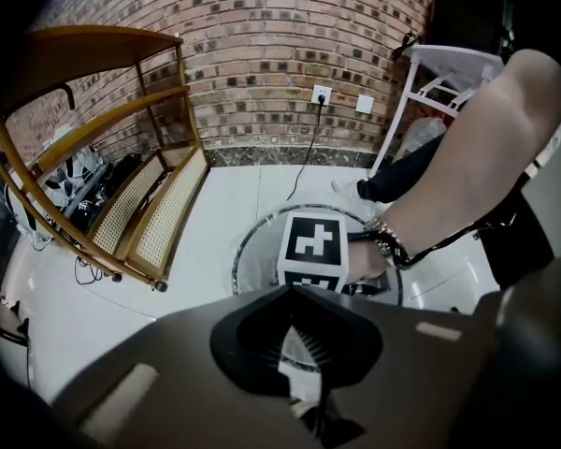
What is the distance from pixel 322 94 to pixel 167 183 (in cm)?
73.4

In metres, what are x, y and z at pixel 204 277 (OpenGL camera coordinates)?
(-0.239, -0.167, -0.405)

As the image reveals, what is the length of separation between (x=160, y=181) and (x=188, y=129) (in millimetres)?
324

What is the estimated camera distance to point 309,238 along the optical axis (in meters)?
0.131

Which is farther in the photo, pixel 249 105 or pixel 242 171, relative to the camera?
pixel 242 171

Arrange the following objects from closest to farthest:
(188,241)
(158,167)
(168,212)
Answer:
(168,212), (188,241), (158,167)

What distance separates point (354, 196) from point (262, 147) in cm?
53.8

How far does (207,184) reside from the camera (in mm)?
667

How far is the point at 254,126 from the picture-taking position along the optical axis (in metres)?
0.614

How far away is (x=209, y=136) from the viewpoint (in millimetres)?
625

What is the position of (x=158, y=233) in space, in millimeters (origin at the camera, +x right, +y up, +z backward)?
(-369, -31, -355)

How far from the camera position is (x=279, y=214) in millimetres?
219

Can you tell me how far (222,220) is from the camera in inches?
21.16

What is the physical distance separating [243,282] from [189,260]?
0.377 metres

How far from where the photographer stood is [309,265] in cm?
11.6

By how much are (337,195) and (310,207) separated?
47.6 cm

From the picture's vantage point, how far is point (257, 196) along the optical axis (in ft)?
2.031

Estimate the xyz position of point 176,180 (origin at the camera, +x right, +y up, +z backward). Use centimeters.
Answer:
(-38.0, 15.7, -43.6)

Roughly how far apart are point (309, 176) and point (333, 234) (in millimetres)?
660

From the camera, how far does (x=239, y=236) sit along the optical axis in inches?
19.64

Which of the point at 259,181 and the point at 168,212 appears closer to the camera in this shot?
the point at 168,212

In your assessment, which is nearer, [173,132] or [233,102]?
[233,102]

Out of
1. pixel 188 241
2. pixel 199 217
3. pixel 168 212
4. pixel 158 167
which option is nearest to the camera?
pixel 168 212
